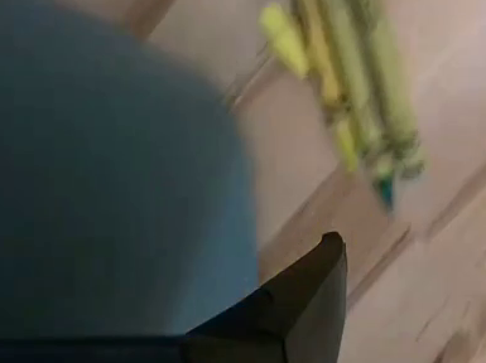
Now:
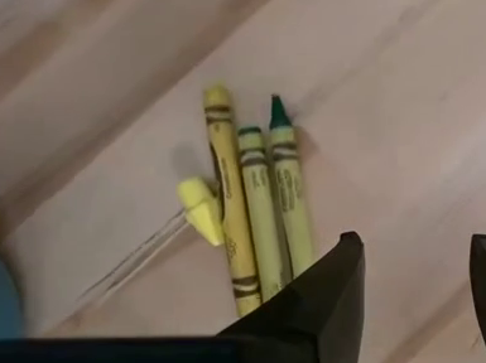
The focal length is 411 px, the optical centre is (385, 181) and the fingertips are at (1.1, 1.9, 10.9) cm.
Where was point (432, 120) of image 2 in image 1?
out of view
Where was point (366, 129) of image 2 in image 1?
out of view
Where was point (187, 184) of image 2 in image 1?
[268, 13]
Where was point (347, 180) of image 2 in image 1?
out of view
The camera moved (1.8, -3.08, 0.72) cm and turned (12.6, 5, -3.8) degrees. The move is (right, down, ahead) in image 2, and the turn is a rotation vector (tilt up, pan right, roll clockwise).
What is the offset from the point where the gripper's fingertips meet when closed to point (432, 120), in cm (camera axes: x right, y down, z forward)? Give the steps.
Same point in image 1: out of view, so can't triangulate
Estimated depth ≈ 14.7 cm
Right of the camera = (x − centre x) × depth ÷ focal length = (432 − 385) × 14.7 ÷ 411 = 1.7 cm
Down from the camera = (y − centre y) × depth ÷ focal length = (120 − 181) × 14.7 ÷ 411 = -2.2 cm
Offset = (right, down, depth) − fingertips = (1.7, -2.2, 14.7) − (1.1, 1.9, 10.9) = (0.6, -4.1, 3.8) cm
Is that point where the fingertips would close? no
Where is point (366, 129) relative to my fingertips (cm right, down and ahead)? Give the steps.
Same point in image 1: out of view, so can't triangulate
Estimated depth ≈ 14.7 cm
Right of the camera = (x − centre x) × depth ÷ focal length = (366 − 385) × 14.7 ÷ 411 = -0.7 cm
Down from the camera = (y − centre y) × depth ÷ focal length = (129 − 181) × 14.7 ÷ 411 = -1.9 cm
Offset = (right, down, depth) − fingertips = (-0.7, -1.9, 14.7) − (1.1, 1.9, 10.9) = (-1.8, -3.8, 3.8) cm
Is that point where the fingertips would close? no
